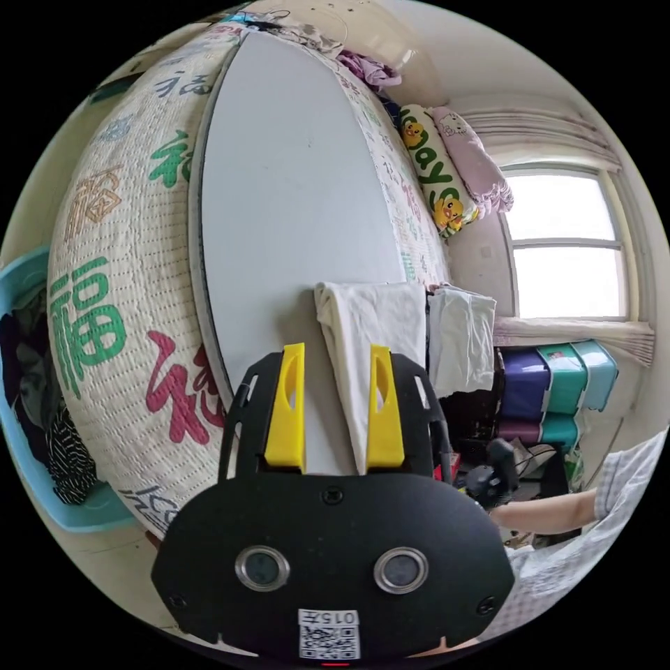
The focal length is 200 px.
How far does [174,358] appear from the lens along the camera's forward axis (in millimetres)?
160

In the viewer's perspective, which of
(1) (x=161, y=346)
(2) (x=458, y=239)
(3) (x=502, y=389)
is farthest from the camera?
(2) (x=458, y=239)

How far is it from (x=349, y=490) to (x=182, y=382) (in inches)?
7.96

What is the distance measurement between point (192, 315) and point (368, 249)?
1.218ft

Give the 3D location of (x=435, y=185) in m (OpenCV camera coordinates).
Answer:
(0.680, -1.087, 1.005)

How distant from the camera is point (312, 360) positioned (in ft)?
0.914

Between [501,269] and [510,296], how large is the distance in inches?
10.77

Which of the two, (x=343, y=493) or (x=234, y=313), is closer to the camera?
(x=343, y=493)

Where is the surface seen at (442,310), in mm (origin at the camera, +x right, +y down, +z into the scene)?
(386, -118, 659)

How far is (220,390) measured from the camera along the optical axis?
0.192 meters

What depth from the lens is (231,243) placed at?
188 mm

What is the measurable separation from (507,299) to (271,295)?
7.125 feet

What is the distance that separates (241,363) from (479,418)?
175.1 centimetres

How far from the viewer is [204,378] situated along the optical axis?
0.599 ft

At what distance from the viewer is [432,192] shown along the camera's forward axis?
1.047 metres

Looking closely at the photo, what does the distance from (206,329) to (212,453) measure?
141 millimetres

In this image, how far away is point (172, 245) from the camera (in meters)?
0.151

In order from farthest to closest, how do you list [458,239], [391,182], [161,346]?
[458,239]
[391,182]
[161,346]

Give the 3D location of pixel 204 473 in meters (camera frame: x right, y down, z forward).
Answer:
(-0.154, 0.151, 0.165)

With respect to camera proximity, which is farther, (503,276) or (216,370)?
(503,276)

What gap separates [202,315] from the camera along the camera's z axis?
17.9 cm

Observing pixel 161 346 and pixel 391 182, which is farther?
pixel 391 182

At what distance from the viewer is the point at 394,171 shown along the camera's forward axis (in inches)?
25.09
